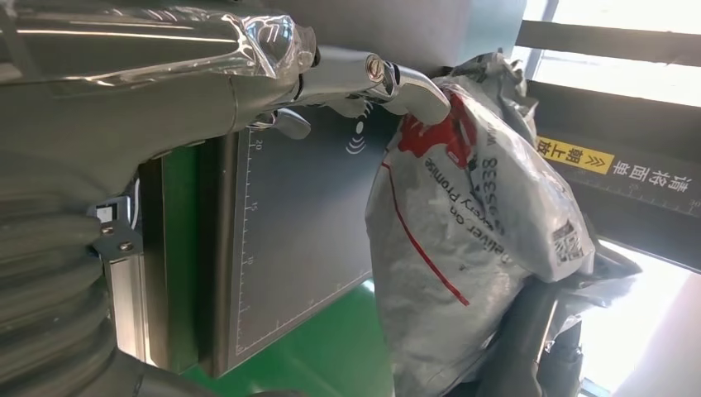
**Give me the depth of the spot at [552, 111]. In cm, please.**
about 36.5 centimetres

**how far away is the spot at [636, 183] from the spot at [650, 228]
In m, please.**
about 0.044 metres

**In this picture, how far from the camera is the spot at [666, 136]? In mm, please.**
about 308 millimetres

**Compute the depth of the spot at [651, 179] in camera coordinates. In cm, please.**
about 32.0 centimetres

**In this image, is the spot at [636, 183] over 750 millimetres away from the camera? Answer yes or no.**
no

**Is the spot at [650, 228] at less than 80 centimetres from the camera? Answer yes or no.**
yes

